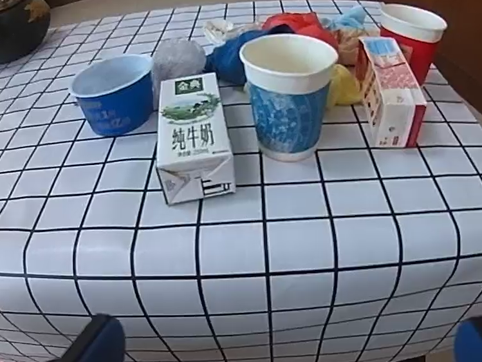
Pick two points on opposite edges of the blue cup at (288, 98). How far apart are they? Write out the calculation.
Physical size ≈ 10.4 cm
Endpoints: (288, 33), (288, 160)
Size in pixels = 160 - 33 = 127 px
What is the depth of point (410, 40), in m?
0.345
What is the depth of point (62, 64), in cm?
47.1
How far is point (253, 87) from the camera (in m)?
0.275
